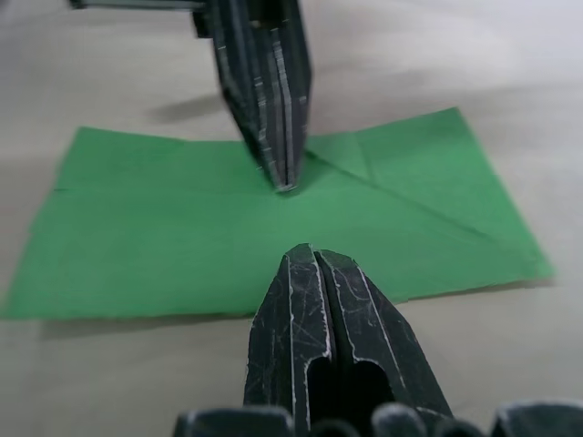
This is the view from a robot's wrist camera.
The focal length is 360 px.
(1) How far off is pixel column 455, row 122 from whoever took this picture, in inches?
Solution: approximately 6.1 inches
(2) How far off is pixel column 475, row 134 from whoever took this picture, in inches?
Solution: approximately 6.1 inches
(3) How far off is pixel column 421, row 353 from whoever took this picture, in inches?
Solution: approximately 2.5 inches
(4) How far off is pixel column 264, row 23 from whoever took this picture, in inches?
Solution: approximately 4.7 inches
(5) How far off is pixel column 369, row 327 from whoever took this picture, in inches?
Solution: approximately 2.5 inches
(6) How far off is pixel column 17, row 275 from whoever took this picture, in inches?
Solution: approximately 4.3 inches
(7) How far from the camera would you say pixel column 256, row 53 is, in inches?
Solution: approximately 4.6 inches
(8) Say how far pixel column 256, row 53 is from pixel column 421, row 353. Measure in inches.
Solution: approximately 4.0 inches
